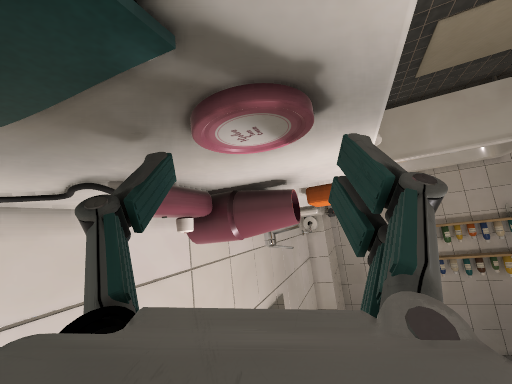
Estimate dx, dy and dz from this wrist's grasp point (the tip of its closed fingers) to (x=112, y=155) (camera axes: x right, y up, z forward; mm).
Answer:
(-101, 17, 36)

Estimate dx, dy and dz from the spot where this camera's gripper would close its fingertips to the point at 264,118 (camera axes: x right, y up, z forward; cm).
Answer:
(0.5, 2.9, -0.9)

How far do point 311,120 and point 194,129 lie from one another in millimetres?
63

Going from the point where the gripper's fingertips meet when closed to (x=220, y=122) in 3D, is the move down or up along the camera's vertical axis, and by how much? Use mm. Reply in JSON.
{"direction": "up", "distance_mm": 27}

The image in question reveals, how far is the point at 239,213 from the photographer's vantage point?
1.044 feet

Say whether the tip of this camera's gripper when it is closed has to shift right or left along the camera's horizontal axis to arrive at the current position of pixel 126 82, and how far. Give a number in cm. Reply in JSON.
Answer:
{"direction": "left", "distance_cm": 5.1}

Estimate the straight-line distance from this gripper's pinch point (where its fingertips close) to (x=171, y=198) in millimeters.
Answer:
158

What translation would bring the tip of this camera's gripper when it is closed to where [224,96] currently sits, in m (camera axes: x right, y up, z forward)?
(-0.013, 0.034, -0.025)

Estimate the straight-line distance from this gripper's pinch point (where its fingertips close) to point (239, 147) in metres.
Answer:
0.037

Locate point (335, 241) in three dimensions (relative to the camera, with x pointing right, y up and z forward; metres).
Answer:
(0.899, -0.560, 2.651)

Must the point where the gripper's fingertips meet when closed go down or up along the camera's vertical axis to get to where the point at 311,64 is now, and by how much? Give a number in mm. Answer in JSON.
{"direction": "up", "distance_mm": 44}

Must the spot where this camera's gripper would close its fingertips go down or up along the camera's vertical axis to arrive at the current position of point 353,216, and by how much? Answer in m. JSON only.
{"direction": "down", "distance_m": 0.020}

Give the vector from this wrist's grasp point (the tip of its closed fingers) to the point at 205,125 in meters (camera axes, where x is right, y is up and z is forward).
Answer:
(-0.025, 0.025, -0.012)

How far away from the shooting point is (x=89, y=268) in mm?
70

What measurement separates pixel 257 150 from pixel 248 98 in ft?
0.212

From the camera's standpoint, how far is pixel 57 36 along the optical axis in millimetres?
64

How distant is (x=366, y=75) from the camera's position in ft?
0.355

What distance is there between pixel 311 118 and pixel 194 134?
0.063 metres

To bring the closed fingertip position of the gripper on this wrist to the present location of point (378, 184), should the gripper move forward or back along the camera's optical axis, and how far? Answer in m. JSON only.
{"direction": "back", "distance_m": 0.039}

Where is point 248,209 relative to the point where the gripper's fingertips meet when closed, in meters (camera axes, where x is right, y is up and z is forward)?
(-0.009, -0.032, 0.186)
